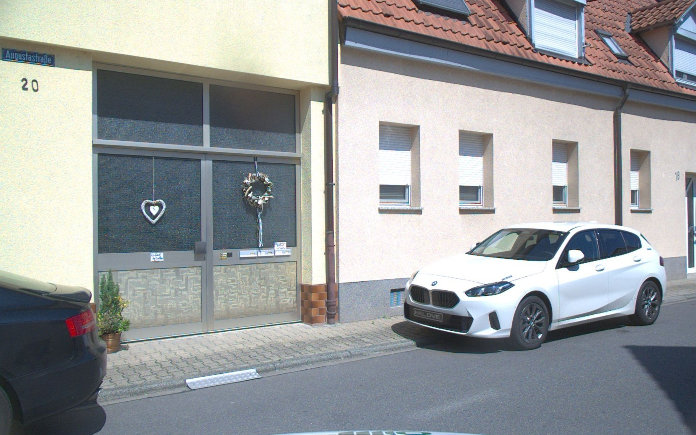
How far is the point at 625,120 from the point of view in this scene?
12832 millimetres

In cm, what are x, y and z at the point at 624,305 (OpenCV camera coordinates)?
(380, 122, 821)

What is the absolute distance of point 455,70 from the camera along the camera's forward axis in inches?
390

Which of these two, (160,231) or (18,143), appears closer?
(18,143)

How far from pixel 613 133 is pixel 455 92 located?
4.69 m

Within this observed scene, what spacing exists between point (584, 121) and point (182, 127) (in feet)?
27.0

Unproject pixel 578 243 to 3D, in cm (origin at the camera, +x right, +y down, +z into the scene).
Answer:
(321, 41, 834)

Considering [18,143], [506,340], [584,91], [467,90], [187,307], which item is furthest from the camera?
[584,91]

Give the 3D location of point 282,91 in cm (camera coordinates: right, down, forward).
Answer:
(-103, -168, 847)

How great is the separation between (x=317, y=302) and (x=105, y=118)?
3.63m

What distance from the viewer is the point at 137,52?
22.6 feet

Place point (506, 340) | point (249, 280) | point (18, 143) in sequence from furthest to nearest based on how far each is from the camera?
point (249, 280) → point (506, 340) → point (18, 143)

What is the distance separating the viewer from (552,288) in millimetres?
7253

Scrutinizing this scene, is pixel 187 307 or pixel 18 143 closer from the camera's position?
pixel 18 143

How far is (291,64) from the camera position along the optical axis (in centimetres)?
806

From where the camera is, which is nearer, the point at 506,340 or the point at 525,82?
the point at 506,340

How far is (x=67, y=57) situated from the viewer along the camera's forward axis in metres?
6.56

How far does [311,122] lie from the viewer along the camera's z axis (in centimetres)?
847

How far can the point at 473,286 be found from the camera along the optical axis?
7029 mm

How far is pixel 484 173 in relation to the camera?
10661mm

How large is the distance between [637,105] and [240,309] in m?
10.1

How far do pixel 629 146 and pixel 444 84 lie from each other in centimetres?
560

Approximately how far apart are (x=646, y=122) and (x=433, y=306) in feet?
28.8
